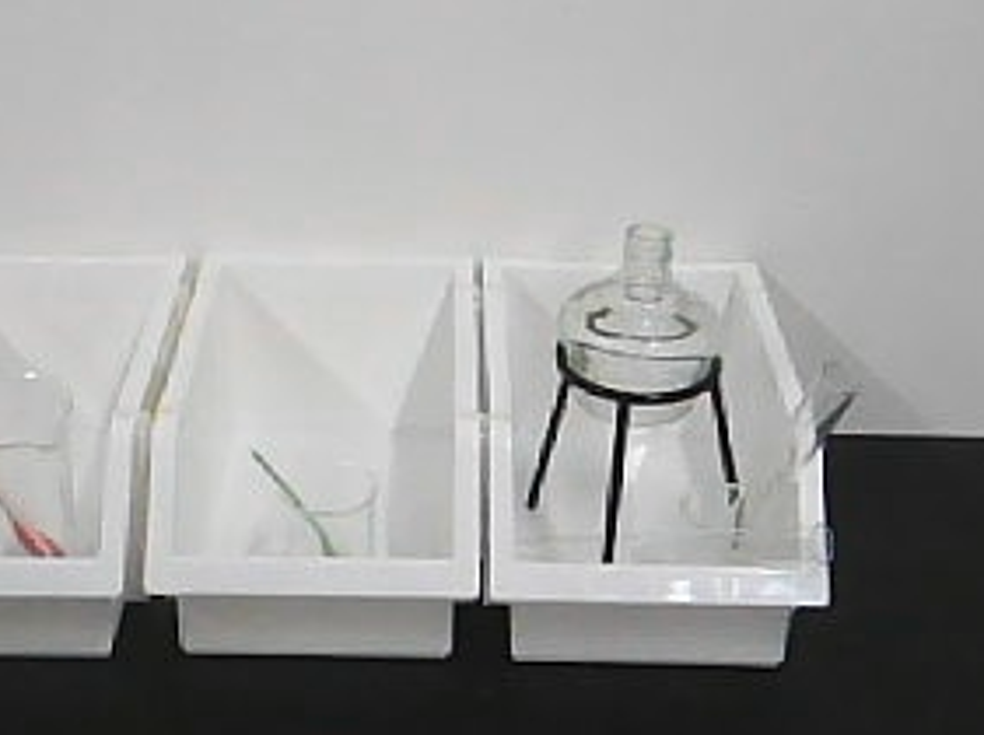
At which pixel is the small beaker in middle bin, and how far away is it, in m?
(306, 523), 0.899 m
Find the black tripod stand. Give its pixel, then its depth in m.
(544, 456), 0.985 m
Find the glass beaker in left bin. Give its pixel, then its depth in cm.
(15, 425), 98.5 cm
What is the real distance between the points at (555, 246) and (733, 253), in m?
0.099
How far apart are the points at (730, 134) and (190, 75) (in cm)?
29.4
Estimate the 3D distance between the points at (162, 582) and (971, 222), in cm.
48.7
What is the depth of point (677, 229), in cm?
95.5
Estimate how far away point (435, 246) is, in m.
0.968
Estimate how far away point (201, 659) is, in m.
0.825
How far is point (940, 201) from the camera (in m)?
0.948
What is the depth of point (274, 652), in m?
0.822
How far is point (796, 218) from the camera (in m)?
0.952
